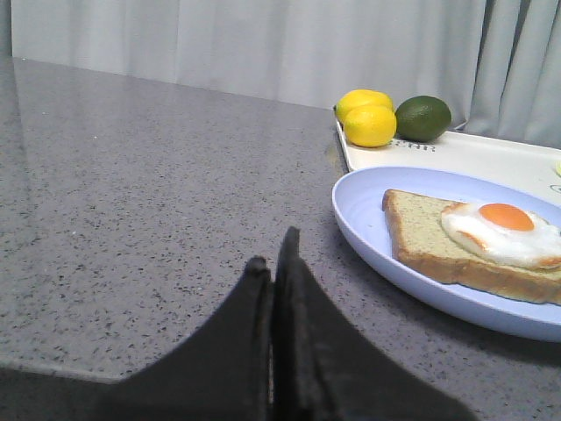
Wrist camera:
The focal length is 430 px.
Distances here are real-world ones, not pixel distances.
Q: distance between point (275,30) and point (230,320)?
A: around 71 cm
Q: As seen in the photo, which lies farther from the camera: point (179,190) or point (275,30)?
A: point (275,30)
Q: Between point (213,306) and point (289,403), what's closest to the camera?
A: point (289,403)
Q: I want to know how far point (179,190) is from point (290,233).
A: around 25 cm
